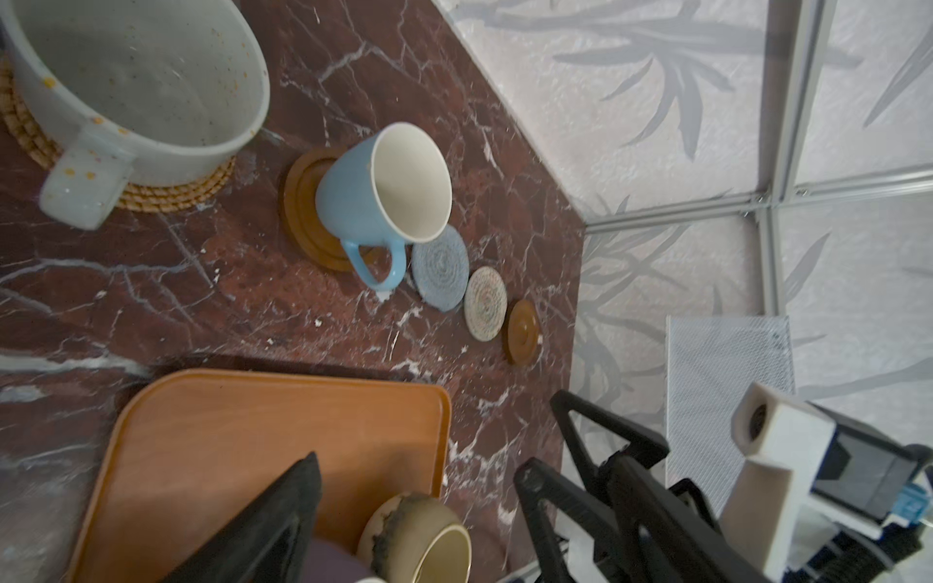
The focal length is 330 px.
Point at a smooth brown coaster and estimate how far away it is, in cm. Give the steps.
Location: (523, 329)
Edges: (518, 365), (527, 300)
Apparent size = sqrt((527 - 518)^2 + (365 - 300)^2) = 66 px
Real size ≈ 11.0 cm
Depth = focal length * real size / apparent size = 330 * 11.0 / 66 = 55.0 cm
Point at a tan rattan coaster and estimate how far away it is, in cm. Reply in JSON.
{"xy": [150, 199], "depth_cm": 21.5}
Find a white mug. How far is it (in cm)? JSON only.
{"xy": [144, 77], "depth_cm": 20.8}
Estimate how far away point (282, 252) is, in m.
0.28
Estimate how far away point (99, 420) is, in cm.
19.9
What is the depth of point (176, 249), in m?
0.23
